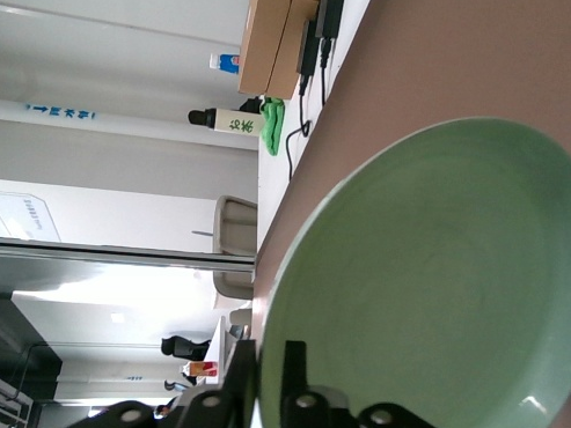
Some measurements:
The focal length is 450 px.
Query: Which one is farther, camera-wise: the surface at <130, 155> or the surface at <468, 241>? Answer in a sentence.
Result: Between the surface at <130, 155> and the surface at <468, 241>, the object deeper in the scene is the surface at <130, 155>.
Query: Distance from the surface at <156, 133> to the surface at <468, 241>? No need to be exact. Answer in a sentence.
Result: A straight line from the surface at <468, 241> to the surface at <156, 133> would be 273cm long.
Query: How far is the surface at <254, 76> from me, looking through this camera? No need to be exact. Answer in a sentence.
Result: From the lens, the surface at <254, 76> is about 101cm away.
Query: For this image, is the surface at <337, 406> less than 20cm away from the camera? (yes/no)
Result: Yes.
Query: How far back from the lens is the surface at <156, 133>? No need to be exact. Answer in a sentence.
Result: The picture puts the surface at <156, 133> at a depth of 273cm.
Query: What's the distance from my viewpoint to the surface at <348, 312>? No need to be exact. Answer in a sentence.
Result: The camera sees the surface at <348, 312> at a depth of 17cm.
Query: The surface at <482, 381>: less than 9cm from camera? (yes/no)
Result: No.
